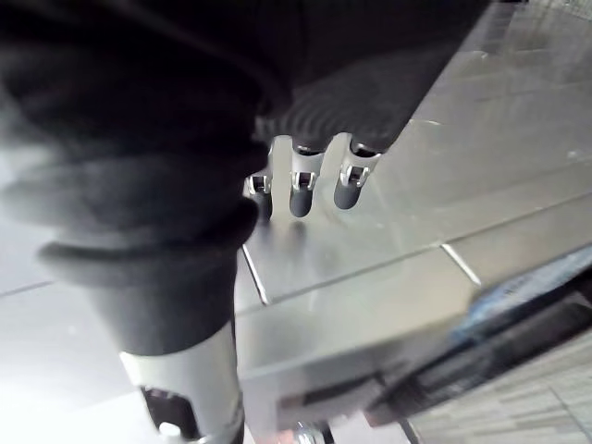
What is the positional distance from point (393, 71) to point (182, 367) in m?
0.084

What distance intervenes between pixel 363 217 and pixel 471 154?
0.400 ft

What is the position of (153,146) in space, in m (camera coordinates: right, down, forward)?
(-0.022, -0.014, 0.045)

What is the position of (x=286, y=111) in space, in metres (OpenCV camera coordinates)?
(-0.001, -0.031, 0.071)

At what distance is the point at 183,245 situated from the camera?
5.4 cm

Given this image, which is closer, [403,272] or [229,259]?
[229,259]

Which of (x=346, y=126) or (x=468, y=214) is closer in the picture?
(x=346, y=126)

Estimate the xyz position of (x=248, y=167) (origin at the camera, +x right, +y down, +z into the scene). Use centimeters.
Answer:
(-0.9, -1.4, 6.1)

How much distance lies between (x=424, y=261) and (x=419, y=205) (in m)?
0.047

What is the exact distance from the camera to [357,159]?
0.470ft

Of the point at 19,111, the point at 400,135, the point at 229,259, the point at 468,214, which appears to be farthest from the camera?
the point at 400,135

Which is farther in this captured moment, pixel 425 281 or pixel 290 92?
pixel 425 281

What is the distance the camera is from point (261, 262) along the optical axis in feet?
0.588

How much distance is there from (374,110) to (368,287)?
113 mm

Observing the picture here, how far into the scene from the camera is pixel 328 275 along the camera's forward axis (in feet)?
0.567

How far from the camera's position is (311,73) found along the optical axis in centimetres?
6.0

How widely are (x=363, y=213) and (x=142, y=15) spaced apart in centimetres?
18.0

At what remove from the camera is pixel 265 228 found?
7.65 inches

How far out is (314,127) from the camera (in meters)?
0.083

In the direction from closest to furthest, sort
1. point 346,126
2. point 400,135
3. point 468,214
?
point 346,126 < point 468,214 < point 400,135

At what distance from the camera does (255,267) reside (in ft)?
0.581

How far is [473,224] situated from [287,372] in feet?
0.515

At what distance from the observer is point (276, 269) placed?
176 mm
